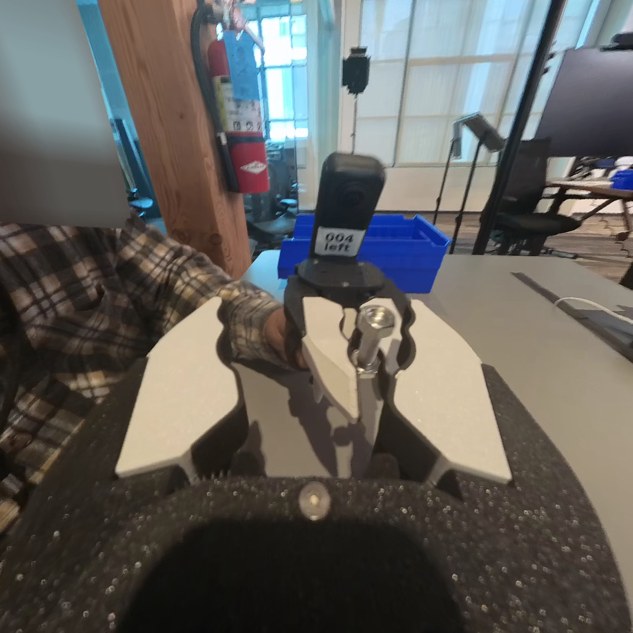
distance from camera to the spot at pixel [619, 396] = 11.3 inches
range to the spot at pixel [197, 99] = 23.2 inches
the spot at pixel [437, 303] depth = 18.3 inches
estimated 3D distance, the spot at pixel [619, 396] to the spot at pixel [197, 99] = 34.4 inches
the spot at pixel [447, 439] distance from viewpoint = 2.5 inches
